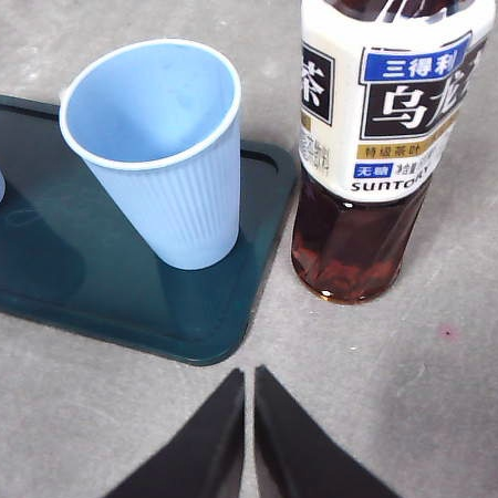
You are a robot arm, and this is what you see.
1. Wedging a spacer between the bottle at <388, 65> and the blue cup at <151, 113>, should it be placed just left or right of the bottle at <388, 65> in the image?
left
2. Considering only the bottle at <388, 65> and the blue cup, is the bottle at <388, 65> in the foreground or the background?
the foreground
3. Which way could the bottle at <388, 65> slide in the image and risk hitting the blue cup, left or right?
left
4. For an observer way out past the bottle at <388, 65> and the blue cup, facing the camera, which would be the background object, the blue cup or the bottle at <388, 65>?
the bottle
5. After flipping this image so top swaps with bottom, is the tray at <56, 259> on the right or left?
left
6. Is the strip of image to the left of the tray at <56, 259> narrower than the strip to its right?
yes
